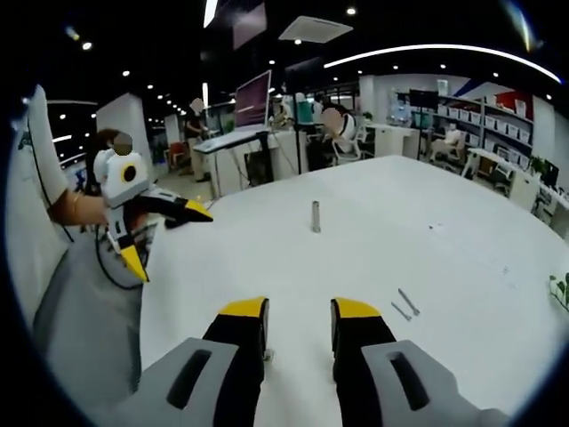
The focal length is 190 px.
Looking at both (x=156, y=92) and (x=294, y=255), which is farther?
(x=156, y=92)

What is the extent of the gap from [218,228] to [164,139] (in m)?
5.559

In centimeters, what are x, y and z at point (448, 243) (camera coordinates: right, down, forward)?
(31.6, 5.4, 28.9)

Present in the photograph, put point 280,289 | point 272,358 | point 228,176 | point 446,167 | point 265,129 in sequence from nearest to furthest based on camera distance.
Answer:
point 272,358, point 280,289, point 265,129, point 228,176, point 446,167

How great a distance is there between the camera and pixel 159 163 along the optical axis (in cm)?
420.7

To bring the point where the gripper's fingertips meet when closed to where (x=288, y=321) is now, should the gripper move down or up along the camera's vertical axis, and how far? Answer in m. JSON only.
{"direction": "down", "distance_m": 0.070}

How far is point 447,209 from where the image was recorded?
1.297 feet

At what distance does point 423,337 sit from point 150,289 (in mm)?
435

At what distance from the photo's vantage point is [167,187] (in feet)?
11.251

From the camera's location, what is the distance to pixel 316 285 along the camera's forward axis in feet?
0.859

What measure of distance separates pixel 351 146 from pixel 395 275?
7.043ft

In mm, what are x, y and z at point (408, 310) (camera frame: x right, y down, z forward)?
(153, 125, 196)

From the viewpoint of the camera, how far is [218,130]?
14.138 feet

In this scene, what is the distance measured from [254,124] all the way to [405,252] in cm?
69.0

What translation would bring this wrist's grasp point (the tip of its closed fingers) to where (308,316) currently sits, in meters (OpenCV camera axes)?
(0.015, 0.065, 0.092)

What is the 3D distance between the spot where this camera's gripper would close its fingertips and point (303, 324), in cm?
10.9

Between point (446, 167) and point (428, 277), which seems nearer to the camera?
point (428, 277)

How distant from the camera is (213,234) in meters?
0.398

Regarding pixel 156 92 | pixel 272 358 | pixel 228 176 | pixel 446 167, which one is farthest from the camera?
pixel 156 92

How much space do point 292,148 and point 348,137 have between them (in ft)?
2.204

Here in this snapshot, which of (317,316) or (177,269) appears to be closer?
(317,316)

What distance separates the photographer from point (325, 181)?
1.995 feet

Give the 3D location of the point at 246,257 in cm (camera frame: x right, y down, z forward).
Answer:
(-8.5, 7.2, 32.6)

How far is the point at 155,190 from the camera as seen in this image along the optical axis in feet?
0.768

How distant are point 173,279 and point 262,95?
672 mm

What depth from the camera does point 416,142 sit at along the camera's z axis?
2941mm

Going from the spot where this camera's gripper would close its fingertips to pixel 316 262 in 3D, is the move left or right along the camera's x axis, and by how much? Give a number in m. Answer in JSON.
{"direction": "right", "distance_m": 0.032}
